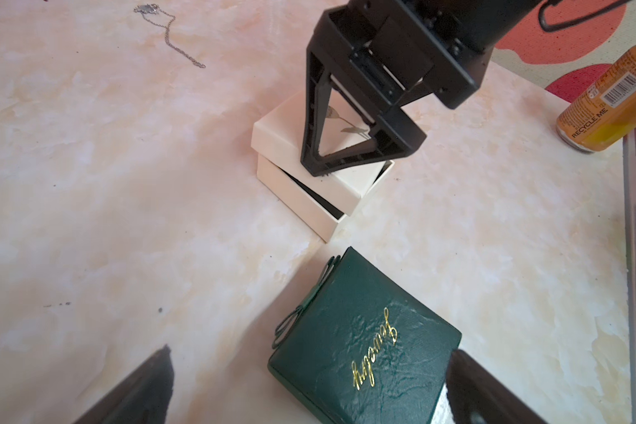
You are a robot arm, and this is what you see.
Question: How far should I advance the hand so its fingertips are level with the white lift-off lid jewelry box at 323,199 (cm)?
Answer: 12.7 centimetres.

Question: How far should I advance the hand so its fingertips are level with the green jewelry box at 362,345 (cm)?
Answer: 4.4 centimetres.

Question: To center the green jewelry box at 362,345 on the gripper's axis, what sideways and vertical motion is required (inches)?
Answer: Right by 1.1 inches, then down by 2.0 inches.

